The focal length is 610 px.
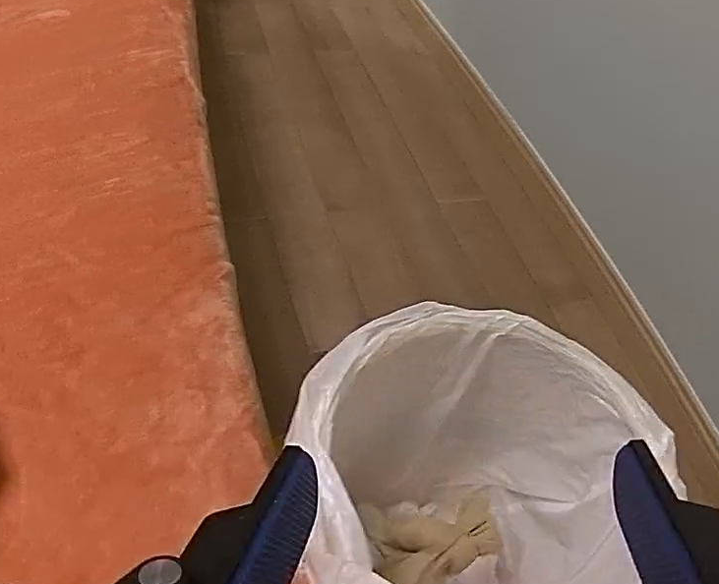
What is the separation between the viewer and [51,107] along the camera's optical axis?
504mm

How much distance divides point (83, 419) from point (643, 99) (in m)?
1.042

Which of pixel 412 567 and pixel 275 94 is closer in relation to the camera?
pixel 412 567

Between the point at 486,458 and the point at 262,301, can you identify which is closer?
the point at 486,458

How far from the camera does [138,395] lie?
1.174ft

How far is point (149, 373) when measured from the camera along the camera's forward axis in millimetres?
369

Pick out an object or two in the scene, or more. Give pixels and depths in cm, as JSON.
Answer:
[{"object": "lined bin", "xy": [360, 388], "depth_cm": 37.3}, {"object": "tan knotted sock", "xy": [435, 539], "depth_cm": 43.9}]

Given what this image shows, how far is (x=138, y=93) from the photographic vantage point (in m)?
0.539

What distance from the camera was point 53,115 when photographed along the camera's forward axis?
49.9 centimetres

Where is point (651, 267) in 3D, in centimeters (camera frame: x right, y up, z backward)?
(54.4, 4.6, -104.1)

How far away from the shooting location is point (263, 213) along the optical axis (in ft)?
3.752

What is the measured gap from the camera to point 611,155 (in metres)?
1.097

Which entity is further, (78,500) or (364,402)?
(364,402)

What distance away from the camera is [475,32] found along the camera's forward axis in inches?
57.98

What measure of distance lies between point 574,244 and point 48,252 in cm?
105.8

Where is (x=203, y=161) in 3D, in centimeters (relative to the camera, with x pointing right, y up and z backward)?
(-14.2, 11.5, -52.2)

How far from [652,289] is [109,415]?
999 millimetres

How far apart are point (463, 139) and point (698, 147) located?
0.629m
